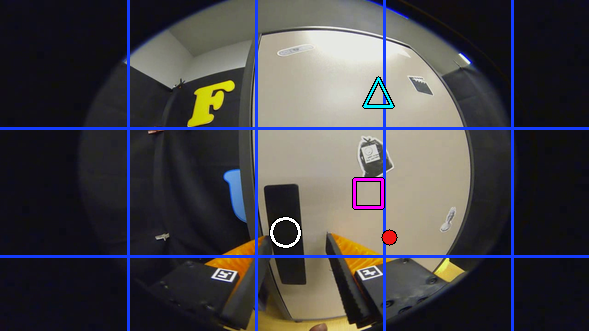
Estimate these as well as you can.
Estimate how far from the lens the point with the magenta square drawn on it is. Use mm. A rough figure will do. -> 132 mm.
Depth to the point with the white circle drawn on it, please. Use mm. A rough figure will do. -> 123 mm.
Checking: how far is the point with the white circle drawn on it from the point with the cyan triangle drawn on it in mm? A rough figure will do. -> 201 mm.
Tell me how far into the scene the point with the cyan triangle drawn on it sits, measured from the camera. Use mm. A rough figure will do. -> 134 mm.
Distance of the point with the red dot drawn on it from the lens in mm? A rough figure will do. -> 129 mm.
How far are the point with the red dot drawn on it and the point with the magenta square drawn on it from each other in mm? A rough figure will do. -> 73 mm.
